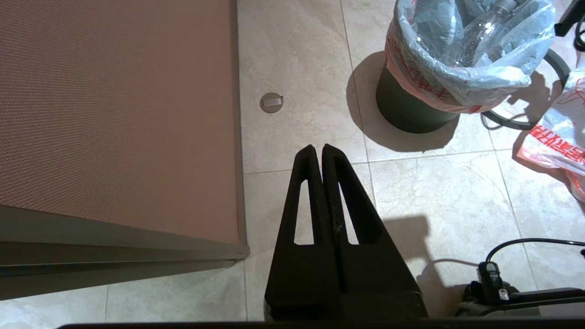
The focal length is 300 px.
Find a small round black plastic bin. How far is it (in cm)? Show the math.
Pixel: (407, 112)
Opposite edges: (377, 86), (438, 128)
Apparent size = √((438 - 377)² + (128 - 86)²) = 74 px
Real size ≈ 17.6 cm
Distance from the camera = focal length × real size / apparent size = 300 × 17.6 / 74 = 71.4 cm
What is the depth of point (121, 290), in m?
0.653
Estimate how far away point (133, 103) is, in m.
0.244
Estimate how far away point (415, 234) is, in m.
0.662
